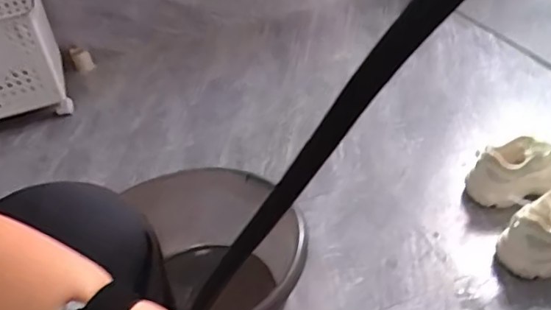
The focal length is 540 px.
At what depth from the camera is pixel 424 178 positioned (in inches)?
43.06

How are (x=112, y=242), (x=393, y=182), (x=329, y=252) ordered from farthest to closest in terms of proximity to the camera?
(x=393, y=182)
(x=329, y=252)
(x=112, y=242)

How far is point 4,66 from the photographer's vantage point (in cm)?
142.6

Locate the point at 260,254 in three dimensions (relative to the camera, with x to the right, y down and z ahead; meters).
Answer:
(-0.025, 0.172, 0.933)

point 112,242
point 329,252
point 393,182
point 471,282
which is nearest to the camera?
point 112,242

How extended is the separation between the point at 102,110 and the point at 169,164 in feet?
1.077

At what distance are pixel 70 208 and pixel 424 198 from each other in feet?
2.541

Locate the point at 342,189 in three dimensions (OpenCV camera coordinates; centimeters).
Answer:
(13.6, 7.0, 108.9)

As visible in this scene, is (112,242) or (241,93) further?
(241,93)

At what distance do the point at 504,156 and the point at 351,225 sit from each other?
313mm

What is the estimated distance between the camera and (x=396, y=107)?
1.359 meters

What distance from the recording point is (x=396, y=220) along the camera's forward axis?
39.84 inches

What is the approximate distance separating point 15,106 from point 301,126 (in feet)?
2.418

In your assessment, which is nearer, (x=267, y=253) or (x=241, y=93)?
(x=267, y=253)

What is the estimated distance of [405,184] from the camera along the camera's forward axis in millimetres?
1092

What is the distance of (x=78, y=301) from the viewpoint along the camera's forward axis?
11.76 inches

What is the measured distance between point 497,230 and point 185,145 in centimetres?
71.7

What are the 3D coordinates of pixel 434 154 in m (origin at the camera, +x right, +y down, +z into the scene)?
(0.348, -0.002, 1.164)

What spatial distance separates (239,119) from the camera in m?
1.339

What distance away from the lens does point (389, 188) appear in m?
1.089

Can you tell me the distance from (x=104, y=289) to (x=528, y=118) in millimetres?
1166

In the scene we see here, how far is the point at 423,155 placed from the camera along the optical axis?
46.38 inches

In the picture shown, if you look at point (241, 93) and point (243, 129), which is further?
point (241, 93)
